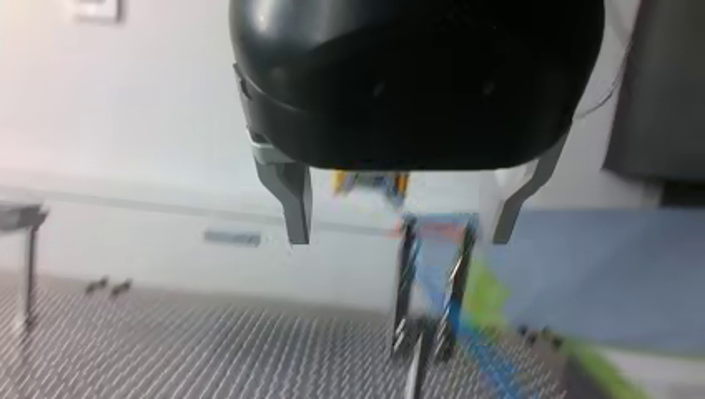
Let me know the depth of the slim post located at [404, 285]. Answer in mm. No need to be exact. Return JSON.
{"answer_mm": 230}
Next, the distance between the slim post located at [404, 285] and pixel [431, 276]. Answer in mm. No need to be exact. Return JSON.
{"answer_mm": 645}
Pixel [82, 185] — depth? Answer in mm. No need to be exact. Return JSON.
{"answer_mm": 1172}
How far away does pixel [579, 160] sit from the point where this was shot? Answer in mm. No need to be exact. Return JSON.
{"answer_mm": 1240}
Range to pixel [473, 373]? Answer in mm. No need to be exact. Return JSON.
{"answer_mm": 494}
What is the distance between the camera and pixel [464, 206]? Answer in mm. No need to be exact. Return JSON.
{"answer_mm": 1214}
If I drew a straight line from pixel [147, 158] to pixel [225, 190], how long would it be? Answer in mm. No need to be exact. Return JSON.
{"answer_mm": 211}
Depth reading at pixel [147, 158]? Answer in mm. No need to be exact. Return JSON.
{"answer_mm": 1291}
